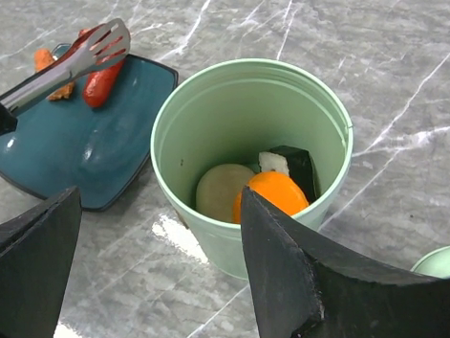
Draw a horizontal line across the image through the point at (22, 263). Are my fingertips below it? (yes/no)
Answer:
No
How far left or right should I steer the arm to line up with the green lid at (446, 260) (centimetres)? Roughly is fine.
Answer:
Right by 21 centimetres
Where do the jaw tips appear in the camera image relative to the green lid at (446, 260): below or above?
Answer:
Above
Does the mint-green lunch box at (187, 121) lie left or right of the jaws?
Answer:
Right
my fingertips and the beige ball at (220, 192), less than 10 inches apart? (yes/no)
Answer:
Yes
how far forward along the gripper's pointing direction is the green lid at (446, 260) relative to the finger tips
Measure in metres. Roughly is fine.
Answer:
0.03 metres
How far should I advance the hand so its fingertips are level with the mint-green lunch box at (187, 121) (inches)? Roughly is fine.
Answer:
4 inches
